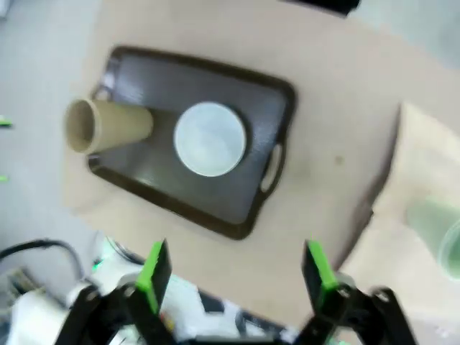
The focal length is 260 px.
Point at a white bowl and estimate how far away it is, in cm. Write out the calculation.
Position in the image: (210, 134)
Edge pixels: (183, 113), (236, 165)
Apparent size = sqrt((236 - 183)**2 + (165 - 113)**2) = 74 px
True size ~ 12.0 cm
Depth = focal length * true size / apparent size = 260 * 12.0 / 74 = 42.2 cm
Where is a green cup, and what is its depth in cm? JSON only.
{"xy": [435, 219], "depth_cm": 28.1}
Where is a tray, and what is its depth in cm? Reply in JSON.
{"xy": [163, 82], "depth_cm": 46.3}
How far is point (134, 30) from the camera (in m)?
0.464
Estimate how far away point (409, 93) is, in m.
0.351
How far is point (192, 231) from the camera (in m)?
0.511
